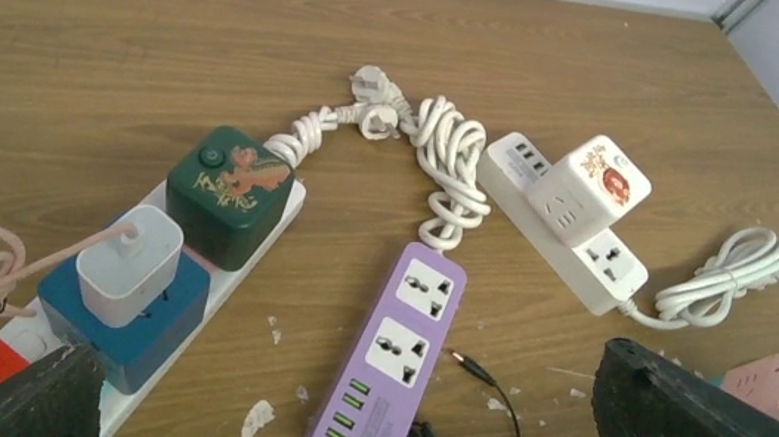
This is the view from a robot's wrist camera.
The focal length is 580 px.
Q1. In this photo, which edge of the white square adapter @ x=599, y=269 faces toward the block @ x=228, y=191: left or right?
Options: right | left
A1. left

Q2. For someone looking through this camera's viewfinder, is the white square adapter @ x=599, y=269 on their left or right?
Options: left | right
A2. right

Q3. When passing the white plug @ x=596, y=183 over to the block @ x=228, y=191, does the object travel rightward in the photo?
Options: yes | no
A3. no

Q4. If the gripper sweeps from the far left of the camera view to the far right, does it pass the white plug @ x=596, y=183 before or after passing its current position?
Options: before | after
A4. after

